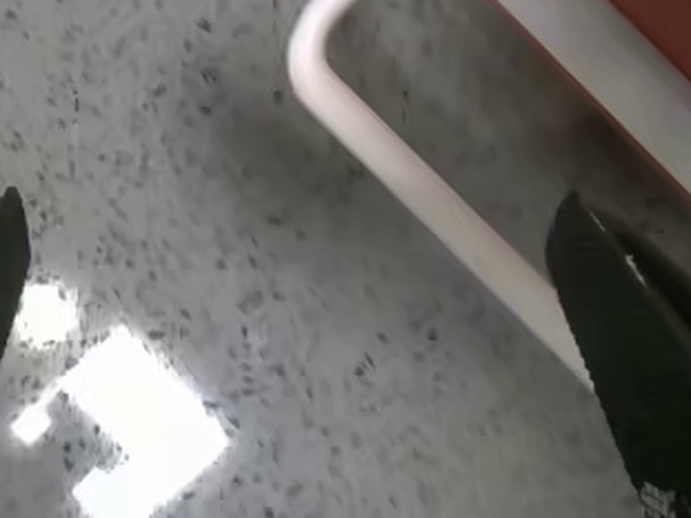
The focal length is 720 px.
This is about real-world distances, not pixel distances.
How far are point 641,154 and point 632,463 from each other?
0.415ft

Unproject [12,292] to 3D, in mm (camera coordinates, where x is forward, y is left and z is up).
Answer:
(115, 56, -6)

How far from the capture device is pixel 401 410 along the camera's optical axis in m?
0.21

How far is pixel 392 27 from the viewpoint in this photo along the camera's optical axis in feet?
0.66

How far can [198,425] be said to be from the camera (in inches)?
8.31

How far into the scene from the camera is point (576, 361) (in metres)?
0.17

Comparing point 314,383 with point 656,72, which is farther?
point 314,383

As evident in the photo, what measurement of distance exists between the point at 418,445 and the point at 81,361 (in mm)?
102

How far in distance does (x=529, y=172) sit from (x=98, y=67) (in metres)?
0.12

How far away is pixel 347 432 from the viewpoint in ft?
0.70

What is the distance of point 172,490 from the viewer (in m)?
0.21

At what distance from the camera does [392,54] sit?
20.3cm

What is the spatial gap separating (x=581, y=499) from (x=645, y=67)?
0.419ft

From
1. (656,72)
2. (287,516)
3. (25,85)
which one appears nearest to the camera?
(656,72)

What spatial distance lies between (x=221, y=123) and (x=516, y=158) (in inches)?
3.26

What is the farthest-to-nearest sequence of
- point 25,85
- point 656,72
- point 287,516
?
point 287,516 → point 25,85 → point 656,72

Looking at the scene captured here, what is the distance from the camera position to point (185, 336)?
20.7 cm

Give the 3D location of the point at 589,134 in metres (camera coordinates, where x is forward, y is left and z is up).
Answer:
(0.210, -0.066, 0.034)

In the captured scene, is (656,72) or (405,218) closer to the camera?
(656,72)

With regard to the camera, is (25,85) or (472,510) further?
(472,510)

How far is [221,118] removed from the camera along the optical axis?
201mm

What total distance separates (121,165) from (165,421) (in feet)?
0.25

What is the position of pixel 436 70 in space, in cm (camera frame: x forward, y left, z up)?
(20.4, -2.4, 5.2)
